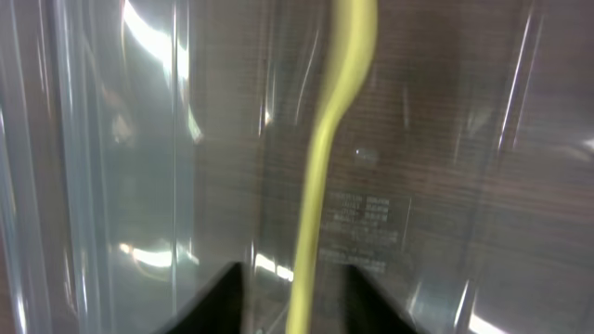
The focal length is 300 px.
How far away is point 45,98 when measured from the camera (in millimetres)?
201

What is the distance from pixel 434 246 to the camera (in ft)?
0.480

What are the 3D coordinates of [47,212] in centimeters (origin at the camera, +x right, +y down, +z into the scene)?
(-18.2, 3.5, 22.0)

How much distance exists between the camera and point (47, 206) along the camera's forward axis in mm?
218

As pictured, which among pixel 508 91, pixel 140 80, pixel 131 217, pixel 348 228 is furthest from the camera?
pixel 131 217

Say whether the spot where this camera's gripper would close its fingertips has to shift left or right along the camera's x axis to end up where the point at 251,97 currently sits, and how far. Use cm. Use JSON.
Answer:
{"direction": "left", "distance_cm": 2.3}

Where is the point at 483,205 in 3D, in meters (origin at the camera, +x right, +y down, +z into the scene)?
(0.087, 0.018, 0.138)

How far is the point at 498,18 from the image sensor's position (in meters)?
0.124

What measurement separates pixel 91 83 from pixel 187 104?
0.233 ft

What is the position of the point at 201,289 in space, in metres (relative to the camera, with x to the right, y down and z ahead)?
(-0.059, 0.079, 0.191)

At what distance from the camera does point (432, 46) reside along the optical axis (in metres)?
0.132

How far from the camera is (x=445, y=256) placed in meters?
0.146

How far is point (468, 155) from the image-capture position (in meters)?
0.135

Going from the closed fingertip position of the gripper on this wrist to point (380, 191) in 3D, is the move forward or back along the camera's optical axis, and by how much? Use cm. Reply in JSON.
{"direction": "forward", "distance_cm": 5.4}

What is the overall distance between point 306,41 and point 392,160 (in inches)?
2.80

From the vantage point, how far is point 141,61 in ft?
0.574

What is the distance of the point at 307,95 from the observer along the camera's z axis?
0.495ft

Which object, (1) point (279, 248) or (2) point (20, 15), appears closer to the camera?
(1) point (279, 248)

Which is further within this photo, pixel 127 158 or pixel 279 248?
pixel 127 158

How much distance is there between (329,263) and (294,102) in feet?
0.287

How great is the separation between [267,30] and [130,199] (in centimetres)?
13.8

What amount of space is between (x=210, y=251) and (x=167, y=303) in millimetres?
56

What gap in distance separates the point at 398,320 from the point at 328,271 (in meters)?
0.107

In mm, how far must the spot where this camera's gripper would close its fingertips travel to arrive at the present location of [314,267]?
75

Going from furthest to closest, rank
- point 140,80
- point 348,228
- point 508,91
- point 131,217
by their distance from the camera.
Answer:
point 131,217, point 140,80, point 348,228, point 508,91

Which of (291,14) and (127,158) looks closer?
(291,14)

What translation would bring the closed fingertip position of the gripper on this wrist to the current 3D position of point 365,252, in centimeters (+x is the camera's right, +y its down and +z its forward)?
(3.7, 1.0, 6.2)
